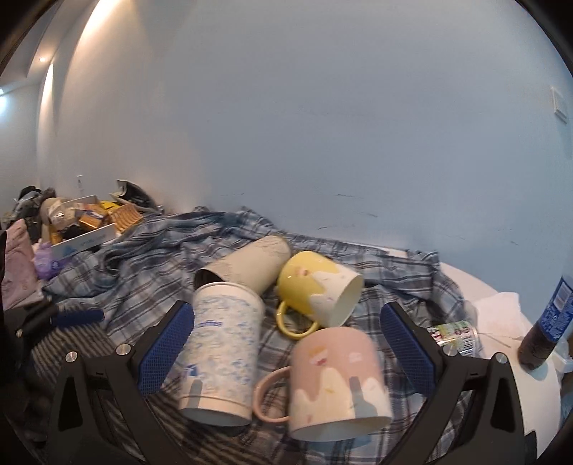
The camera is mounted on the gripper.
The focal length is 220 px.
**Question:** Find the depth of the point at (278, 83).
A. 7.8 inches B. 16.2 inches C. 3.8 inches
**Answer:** B

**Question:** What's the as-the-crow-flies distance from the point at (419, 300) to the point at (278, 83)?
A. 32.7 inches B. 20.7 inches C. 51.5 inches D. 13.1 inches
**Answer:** B

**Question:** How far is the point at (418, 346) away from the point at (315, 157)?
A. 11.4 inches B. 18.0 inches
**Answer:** B

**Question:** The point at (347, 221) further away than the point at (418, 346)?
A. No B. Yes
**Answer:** B

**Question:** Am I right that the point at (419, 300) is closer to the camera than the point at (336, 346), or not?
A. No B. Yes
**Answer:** A

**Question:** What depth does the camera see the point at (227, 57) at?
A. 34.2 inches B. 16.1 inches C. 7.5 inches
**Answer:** B

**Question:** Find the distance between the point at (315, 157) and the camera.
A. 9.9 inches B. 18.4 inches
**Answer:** B

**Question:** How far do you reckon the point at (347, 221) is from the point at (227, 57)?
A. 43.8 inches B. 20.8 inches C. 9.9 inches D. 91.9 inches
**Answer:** B

